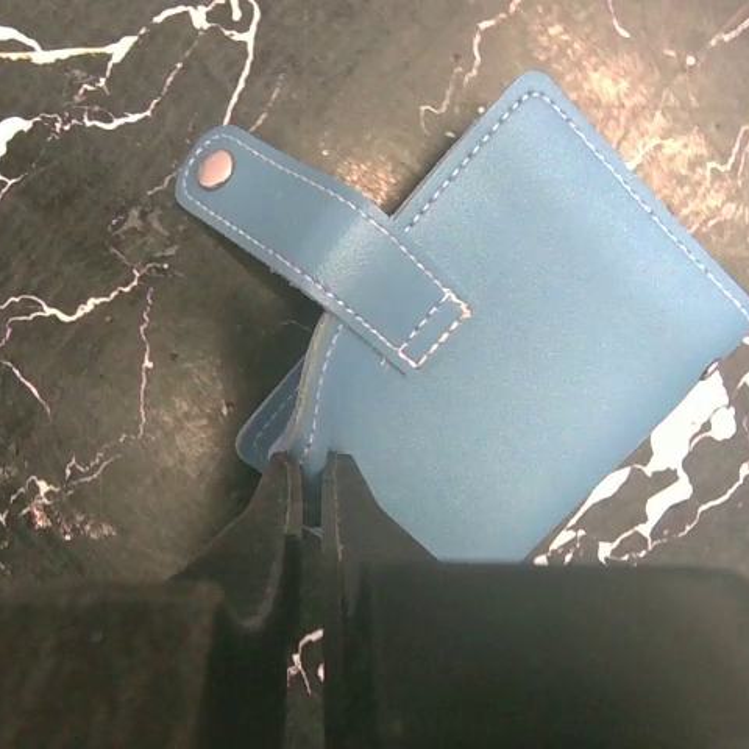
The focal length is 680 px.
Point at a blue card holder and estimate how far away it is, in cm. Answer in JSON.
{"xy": [532, 315], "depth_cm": 16.0}
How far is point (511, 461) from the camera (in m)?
0.166
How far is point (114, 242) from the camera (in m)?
0.160
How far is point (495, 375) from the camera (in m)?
0.160
